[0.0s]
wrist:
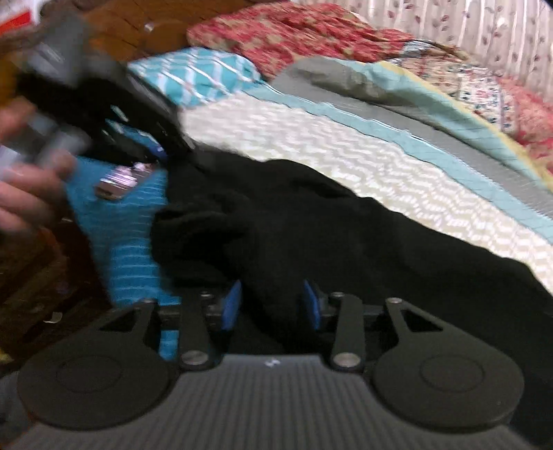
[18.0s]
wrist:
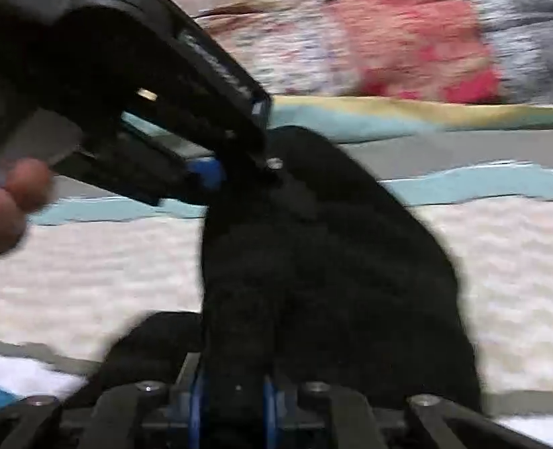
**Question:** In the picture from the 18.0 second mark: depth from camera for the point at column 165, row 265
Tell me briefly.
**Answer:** Looks like 0.520 m.

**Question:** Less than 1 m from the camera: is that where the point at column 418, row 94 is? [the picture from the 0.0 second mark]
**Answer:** yes

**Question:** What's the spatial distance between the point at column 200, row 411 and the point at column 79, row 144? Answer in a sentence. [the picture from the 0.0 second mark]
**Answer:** I'd say 0.198 m.

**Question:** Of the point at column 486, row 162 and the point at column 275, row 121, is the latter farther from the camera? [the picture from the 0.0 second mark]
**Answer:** yes

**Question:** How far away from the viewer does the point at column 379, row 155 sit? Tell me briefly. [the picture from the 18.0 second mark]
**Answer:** Approximately 0.624 m.

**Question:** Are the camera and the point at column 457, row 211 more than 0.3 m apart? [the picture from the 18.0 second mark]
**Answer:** yes

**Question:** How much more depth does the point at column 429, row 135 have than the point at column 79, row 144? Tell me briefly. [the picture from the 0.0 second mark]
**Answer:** 0.343 m.

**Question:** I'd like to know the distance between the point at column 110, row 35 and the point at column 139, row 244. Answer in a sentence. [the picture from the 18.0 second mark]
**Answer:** It's about 0.462 m.

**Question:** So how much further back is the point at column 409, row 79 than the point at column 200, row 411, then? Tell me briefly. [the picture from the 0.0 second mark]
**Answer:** Just about 0.495 m.

